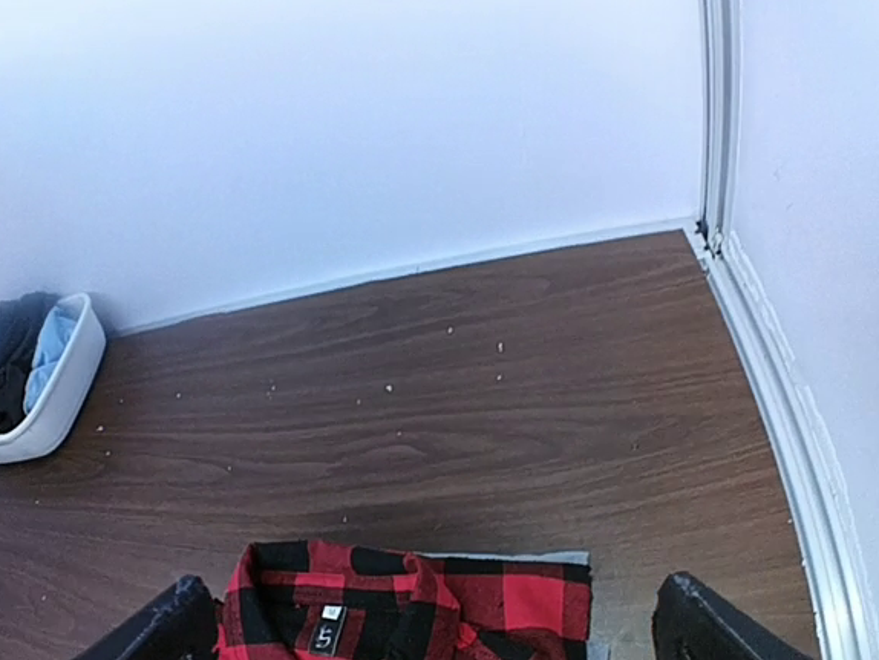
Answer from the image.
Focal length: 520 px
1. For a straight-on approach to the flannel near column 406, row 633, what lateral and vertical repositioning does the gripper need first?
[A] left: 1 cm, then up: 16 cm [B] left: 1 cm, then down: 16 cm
B
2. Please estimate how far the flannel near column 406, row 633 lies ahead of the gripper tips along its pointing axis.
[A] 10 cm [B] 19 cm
A
